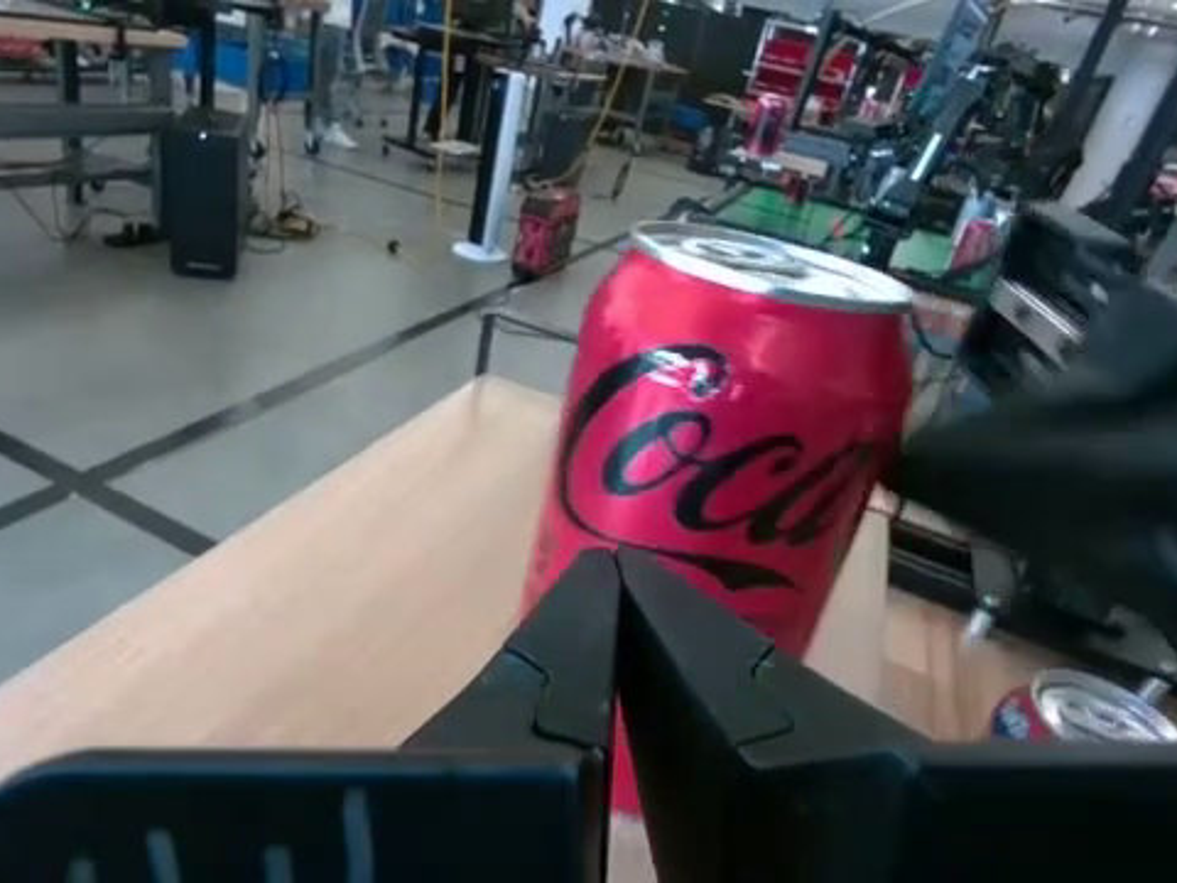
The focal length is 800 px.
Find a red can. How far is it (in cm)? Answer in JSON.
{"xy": [739, 388], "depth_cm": 14.0}
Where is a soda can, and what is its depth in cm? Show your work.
Pixel: (1070, 707)
Edge pixels: (996, 706), (1153, 706)
Size in the image = 1153 - 996 = 157 px
Actual size ≈ 5.9 cm
Depth = focal length * actual size / size in the image = 800 * 5.9 / 157 = 30.1 cm
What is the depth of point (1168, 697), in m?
0.51
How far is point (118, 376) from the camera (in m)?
2.37
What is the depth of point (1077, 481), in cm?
16.3
